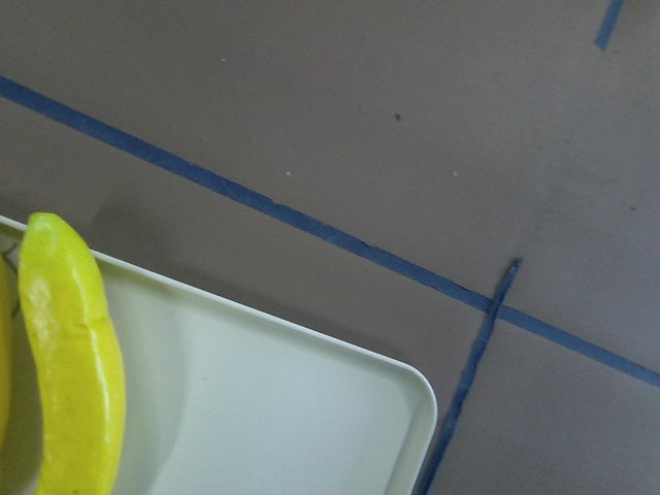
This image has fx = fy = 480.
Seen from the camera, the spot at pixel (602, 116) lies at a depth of 33.4 cm.
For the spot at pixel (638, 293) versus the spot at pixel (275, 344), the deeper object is the spot at pixel (638, 293).
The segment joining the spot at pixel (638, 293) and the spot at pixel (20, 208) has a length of 39.9 cm.
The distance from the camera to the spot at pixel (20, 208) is 25.1 cm.
